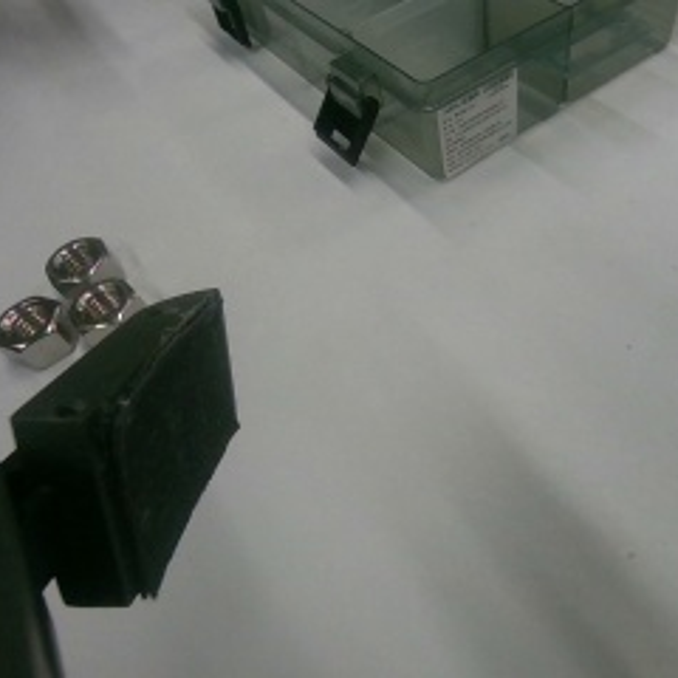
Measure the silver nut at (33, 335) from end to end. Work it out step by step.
Real size ≈ 2.1 cm
Edge pixels: (16, 307), (50, 363)
Size in the image = √((50 − 16)² + (363 − 307)²) = 66 px
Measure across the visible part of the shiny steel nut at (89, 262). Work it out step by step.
Real size ≈ 2.2 cm
Edge pixels: (48, 277), (112, 254)
Size in the image = √((112 − 48)² + (277 − 254)²) = 68 px
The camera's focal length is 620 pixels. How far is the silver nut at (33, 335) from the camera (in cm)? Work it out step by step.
Distance from the camera = focal length × real size / size in the image = 620 × 2.1 / 66 = 19.7 cm
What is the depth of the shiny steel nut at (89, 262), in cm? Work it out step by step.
Distance from the camera = focal length × real size / size in the image = 620 × 2.2 / 68 = 20.1 cm
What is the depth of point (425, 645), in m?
0.136
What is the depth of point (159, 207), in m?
0.238
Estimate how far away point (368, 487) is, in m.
0.160
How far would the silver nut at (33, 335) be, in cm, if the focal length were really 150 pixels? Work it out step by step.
Distance from the camera = focal length × real size / size in the image = 150 × 2.1 / 66 = 4.8 cm
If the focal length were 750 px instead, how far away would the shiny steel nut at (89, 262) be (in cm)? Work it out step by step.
Distance from the camera = focal length × real size / size in the image = 750 × 2.2 / 68 = 24.3 cm
